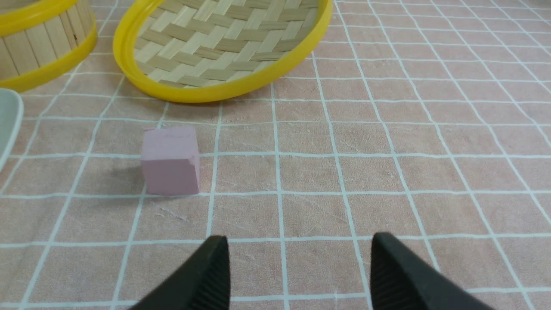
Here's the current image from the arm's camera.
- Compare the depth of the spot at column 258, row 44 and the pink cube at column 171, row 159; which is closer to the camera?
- The pink cube at column 171, row 159.
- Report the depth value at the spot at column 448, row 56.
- Roughly 45.1 cm.
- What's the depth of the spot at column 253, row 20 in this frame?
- Roughly 41.5 cm.
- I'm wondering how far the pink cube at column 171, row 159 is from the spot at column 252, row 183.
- Roughly 6.4 cm.
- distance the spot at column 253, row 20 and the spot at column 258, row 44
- Roughly 3.8 cm.
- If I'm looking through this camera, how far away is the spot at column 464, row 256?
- Roughly 25.2 cm.
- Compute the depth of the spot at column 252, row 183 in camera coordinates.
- Roughly 29.0 cm.
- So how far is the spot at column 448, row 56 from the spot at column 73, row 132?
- Roughly 39.6 cm.
